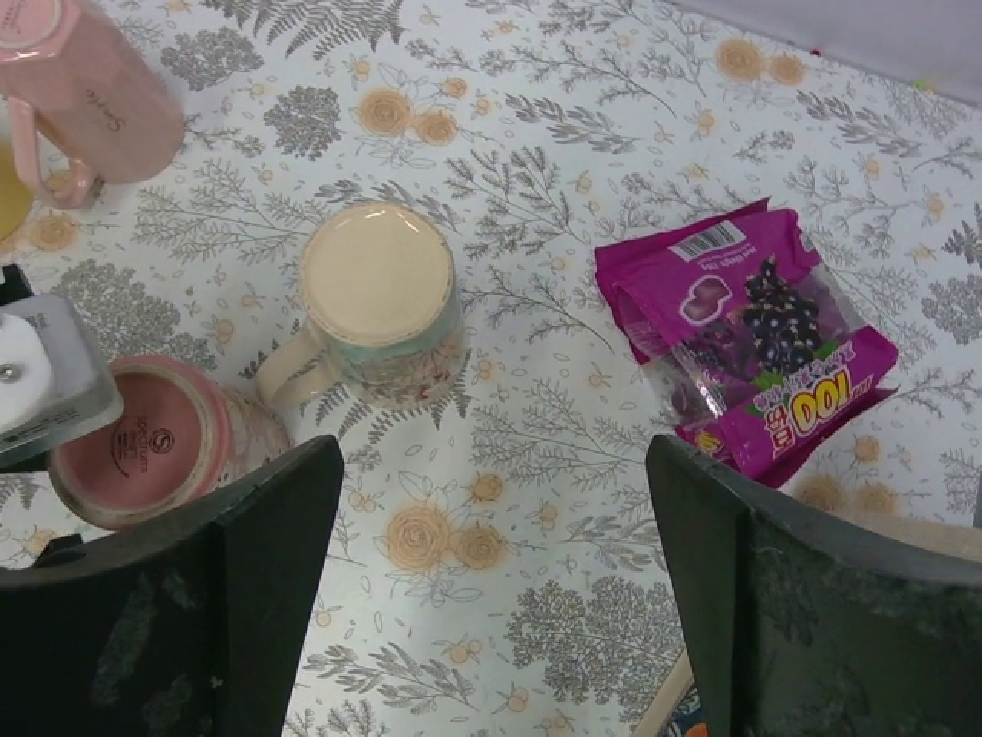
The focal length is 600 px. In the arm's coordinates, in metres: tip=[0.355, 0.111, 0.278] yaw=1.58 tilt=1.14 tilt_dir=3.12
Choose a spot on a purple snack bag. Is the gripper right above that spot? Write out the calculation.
Purple snack bag: pixel (728, 298)
Spot straight below the gripper: (472, 506)
Gap right in the picture ≈ 0.154 m
Gap up in the picture ≈ 0.119 m
Picture right, in the arm's axes = (cos(yaw), sin(yaw)) = (cos(1.58), sin(1.58)) = (-0.009, 1.000)
Picture up, in the arm's axes = (-sin(yaw), cos(yaw)) = (-1.000, -0.009)
Move = gap right * picture right + gap up * picture up = 0.154 * (-0.009, 1.000) + 0.119 * (-1.000, -0.009) = (-0.120, 0.153) m
Goal = tip + move = (0.355, 0.111) + (-0.120, 0.153) = (0.235, 0.264) m
Length of the move = sqrt((-0.120)^2 + 0.153^2) = 0.194 m
Lined up (within 0.02 m)? 0.194 >= 0.02, so no
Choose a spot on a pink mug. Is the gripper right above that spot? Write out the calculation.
Pink mug: pixel (80, 88)
Spot straight below the gripper: (472, 506)
Gap right in the picture ≈ -0.233 m
Gap up in the picture ≈ 0.235 m
Picture right, in the arm's axes = (cos(yaw), sin(yaw)) = (cos(1.58), sin(1.58)) = (-0.009, 1.000)
Picture up, in the arm's axes = (-sin(yaw), cos(yaw)) = (-1.000, -0.009)
Move = gap right * picture right + gap up * picture up = -0.233 * (-0.009, 1.000) + 0.235 * (-1.000, -0.009) = (-0.233, -0.235) m
Goal = tip + move = (0.355, 0.111) + (-0.233, -0.235) = (0.122, -0.124) m
Length of the move = sqrt((-0.233)^2 + (-0.235)^2) = 0.331 m
Lined up (within 0.02 m)? 0.331 >= 0.02, so no
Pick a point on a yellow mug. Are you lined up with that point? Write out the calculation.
Yellow mug: pixel (16, 195)
Spot straight below the gripper: (472, 506)
Gap right in the picture ≈ -0.315 m
Gap up in the picture ≈ 0.207 m
Picture right, in the arm's axes = (cos(yaw), sin(yaw)) = (cos(1.58), sin(1.58)) = (-0.009, 1.000)
Picture up, in the arm's axes = (-sin(yaw), cos(yaw)) = (-1.000, -0.009)
Move = gap right * picture right + gap up * picture up = -0.315 * (-0.009, 1.000) + 0.207 * (-1.000, -0.009) = (-0.204, -0.317) m
Goal = tip + move = (0.355, 0.111) + (-0.204, -0.317) = (0.151, -0.206) m
Length of the move = sqrt((-0.204)^2 + (-0.317)^2) = 0.377 m
Lined up (within 0.02 m)? 0.377 >= 0.02, so no
